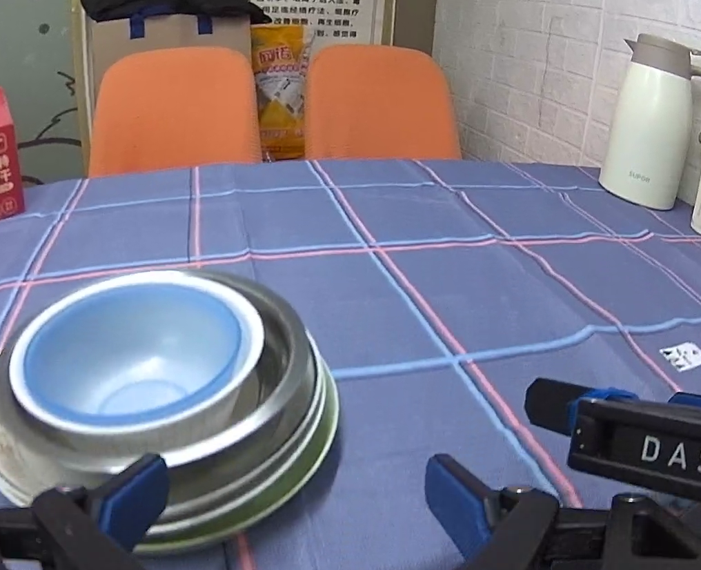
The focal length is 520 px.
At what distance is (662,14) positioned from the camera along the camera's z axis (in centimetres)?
67.3

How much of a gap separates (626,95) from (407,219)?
0.436m

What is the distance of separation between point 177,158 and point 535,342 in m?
0.878

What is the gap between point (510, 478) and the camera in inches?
9.21

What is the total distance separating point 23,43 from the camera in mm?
1207

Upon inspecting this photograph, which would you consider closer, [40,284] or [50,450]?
[50,450]

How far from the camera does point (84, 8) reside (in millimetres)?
1080

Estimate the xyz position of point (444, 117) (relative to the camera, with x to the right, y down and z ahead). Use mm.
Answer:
(227, -403, 1174)

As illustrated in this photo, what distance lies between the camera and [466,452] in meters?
0.249

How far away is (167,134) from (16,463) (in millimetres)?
944

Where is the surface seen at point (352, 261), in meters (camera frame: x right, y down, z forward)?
(0.002, -0.019, 0.430)

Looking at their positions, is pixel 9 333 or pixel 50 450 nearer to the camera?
pixel 50 450

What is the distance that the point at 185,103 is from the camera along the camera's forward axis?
3.238 feet

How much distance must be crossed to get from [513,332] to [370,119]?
877 millimetres

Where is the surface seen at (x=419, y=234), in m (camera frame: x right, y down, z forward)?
(0.066, -0.048, 0.489)

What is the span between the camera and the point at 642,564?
62mm

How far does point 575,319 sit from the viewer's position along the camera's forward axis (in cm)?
36.9

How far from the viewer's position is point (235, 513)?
17.6cm

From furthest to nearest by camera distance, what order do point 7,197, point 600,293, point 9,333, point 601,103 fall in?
point 601,103 > point 7,197 > point 600,293 > point 9,333

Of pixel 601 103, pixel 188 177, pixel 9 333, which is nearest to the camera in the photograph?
pixel 9 333

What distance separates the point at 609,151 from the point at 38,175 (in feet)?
5.185

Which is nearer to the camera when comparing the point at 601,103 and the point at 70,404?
the point at 70,404

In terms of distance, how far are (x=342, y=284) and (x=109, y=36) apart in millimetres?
1143
